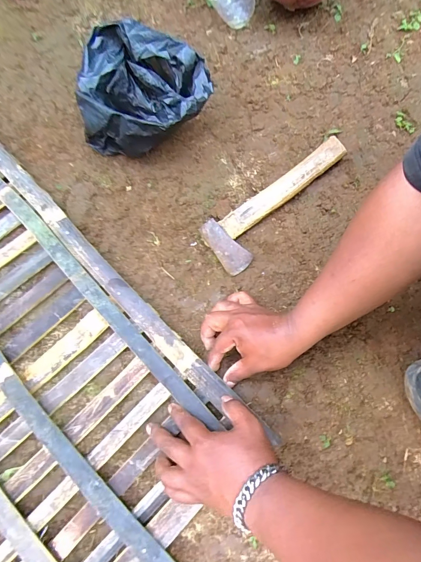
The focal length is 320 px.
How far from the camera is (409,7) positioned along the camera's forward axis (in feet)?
1.96

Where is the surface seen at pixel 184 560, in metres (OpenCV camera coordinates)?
(-0.027, 0.341, 0.389)

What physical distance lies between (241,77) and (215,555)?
2.432ft

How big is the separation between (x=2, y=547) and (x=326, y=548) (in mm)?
395

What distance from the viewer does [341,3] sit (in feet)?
2.02

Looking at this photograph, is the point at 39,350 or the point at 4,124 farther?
the point at 4,124

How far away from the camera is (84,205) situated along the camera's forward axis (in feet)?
1.85

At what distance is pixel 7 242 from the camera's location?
0.57 m

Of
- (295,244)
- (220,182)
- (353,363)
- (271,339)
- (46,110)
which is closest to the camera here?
(271,339)

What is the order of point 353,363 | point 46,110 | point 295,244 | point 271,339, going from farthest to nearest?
point 46,110, point 295,244, point 353,363, point 271,339

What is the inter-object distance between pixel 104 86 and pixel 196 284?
13.32 inches

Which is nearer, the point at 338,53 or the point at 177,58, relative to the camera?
the point at 177,58

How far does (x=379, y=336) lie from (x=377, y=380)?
0.06 meters

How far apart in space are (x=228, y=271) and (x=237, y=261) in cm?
2.1

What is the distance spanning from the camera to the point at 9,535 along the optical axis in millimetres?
411

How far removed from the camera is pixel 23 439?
0.46m

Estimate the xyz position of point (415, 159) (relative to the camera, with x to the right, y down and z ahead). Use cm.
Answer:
(17.7, -10.3, 25.3)

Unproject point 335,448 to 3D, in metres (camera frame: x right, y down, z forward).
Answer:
(0.172, 0.225, 0.401)

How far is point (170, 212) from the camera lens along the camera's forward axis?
0.54 metres

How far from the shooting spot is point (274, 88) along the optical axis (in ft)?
1.90

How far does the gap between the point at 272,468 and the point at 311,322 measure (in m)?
0.16

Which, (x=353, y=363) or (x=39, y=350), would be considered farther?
(x=39, y=350)

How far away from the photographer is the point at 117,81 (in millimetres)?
529
